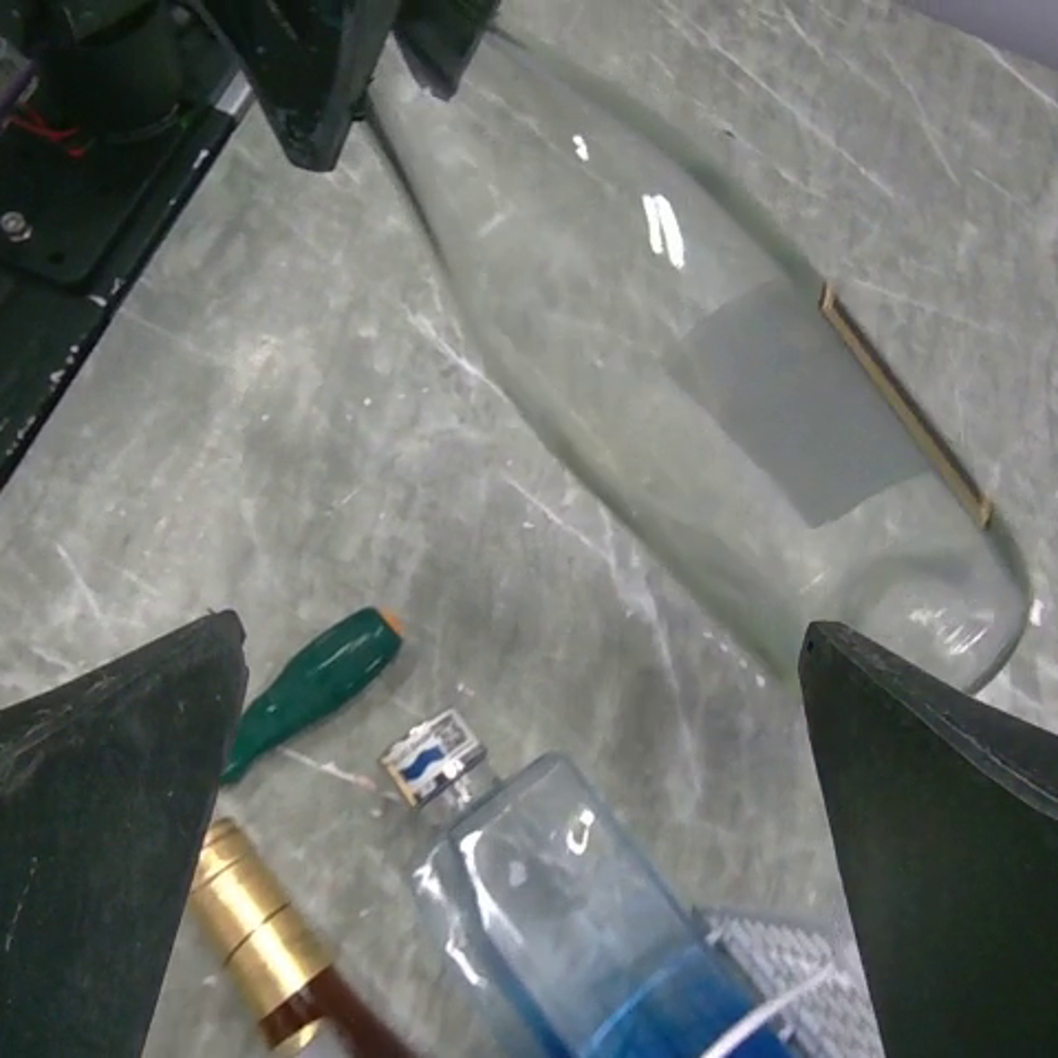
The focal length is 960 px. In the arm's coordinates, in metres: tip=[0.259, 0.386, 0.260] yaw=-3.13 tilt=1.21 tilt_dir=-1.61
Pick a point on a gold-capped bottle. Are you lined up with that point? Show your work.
Gold-capped bottle: pixel (265, 964)
Where the gripper would land, going straight down: (458, 759)
Offset right in the image ≈ -0.060 m
Offset up in the image ≈ -0.065 m
Image right, in the arm's axes = (cos(yaw), sin(yaw)) = (cos(-3.13), sin(-3.13)) = (-1.000, -0.012)
Image up, in the arm's axes = (-sin(yaw), cos(yaw)) = (0.012, -1.000)
Move = offset right · image right + offset up · image up = -0.060 · (-1.000, -0.012) + (-0.065) · (0.012, -1.000) = (0.059, 0.066) m
New position = tip + move = (0.259, 0.386) + (0.059, 0.066) = (0.318, 0.452) m
Distance to move = √(0.059² + 0.066²) = 0.089 m
Lined up (within 0.02 m)? 0.089 ≥ 0.02, so no
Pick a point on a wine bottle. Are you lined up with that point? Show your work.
Wine bottle: pixel (695, 375)
Where the gripper would land, going straight down: (458, 759)
Offset right in the image ≈ 0.047 m
Offset up in the image ≈ 0.076 m
Image right, in the arm's axes = (cos(yaw), sin(yaw)) = (cos(-3.13), sin(-3.13)) = (-1.000, -0.012)
Image up, in the arm's axes = (-sin(yaw), cos(yaw)) = (0.012, -1.000)
Move = offset right · image right + offset up · image up = 0.047 · (-1.000, -0.012) + 0.076 · (0.012, -1.000) = (-0.046, -0.077) m
New position = tip + move = (0.259, 0.386) + (-0.046, -0.077) = (0.213, 0.309) m
Distance to move = √((-0.046)² + (-0.077)²) = 0.090 m
Lined up (within 0.02 m)? 0.090 ≥ 0.02, so no
